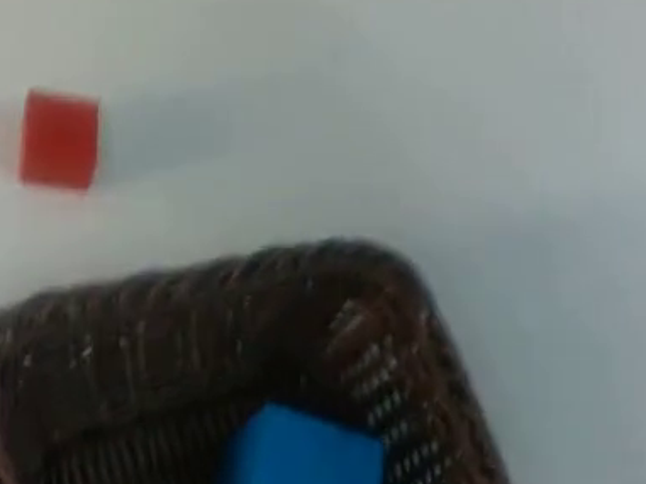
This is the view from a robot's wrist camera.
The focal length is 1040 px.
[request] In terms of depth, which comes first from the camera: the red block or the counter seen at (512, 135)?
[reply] the red block
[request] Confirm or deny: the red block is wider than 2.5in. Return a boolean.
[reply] false
